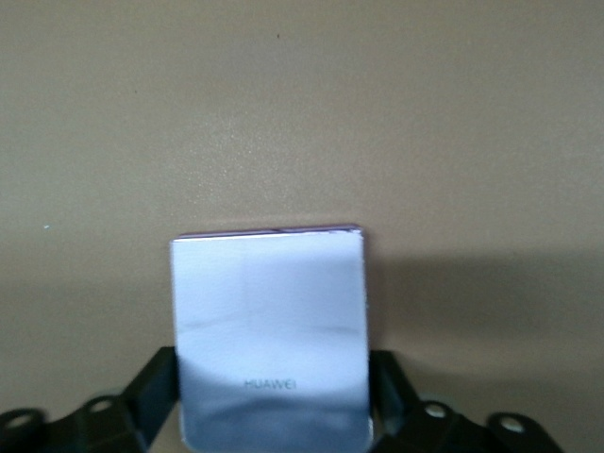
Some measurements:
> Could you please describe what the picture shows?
The picture shows a pale, silvery-blue rectangular object marked HUAWEI positioned between two black gripper fingers against a plain beige-grey surface.
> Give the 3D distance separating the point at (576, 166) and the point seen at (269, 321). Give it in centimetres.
13.0
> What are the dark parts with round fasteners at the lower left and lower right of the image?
They appear to be the black fingers of a gripper.
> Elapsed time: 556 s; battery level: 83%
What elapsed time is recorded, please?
556 s
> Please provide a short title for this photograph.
Branded Item Between Gripper Jaws
